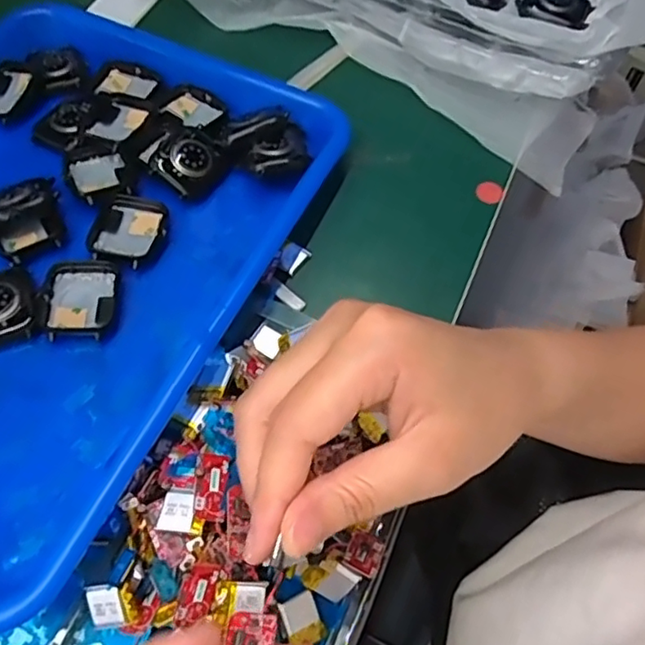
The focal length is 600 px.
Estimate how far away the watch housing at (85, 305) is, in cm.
30.5
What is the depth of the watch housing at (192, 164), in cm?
35.1
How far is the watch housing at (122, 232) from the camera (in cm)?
32.9
